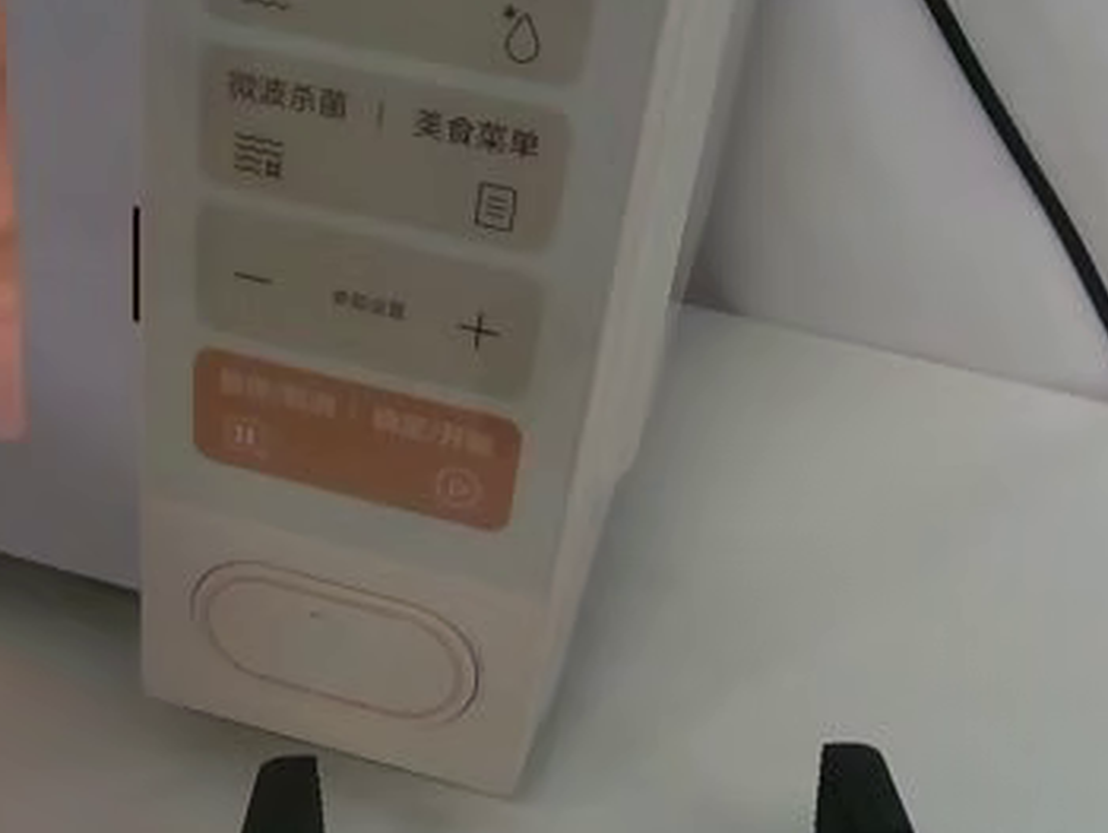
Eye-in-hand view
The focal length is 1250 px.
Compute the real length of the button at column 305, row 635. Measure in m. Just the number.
0.057
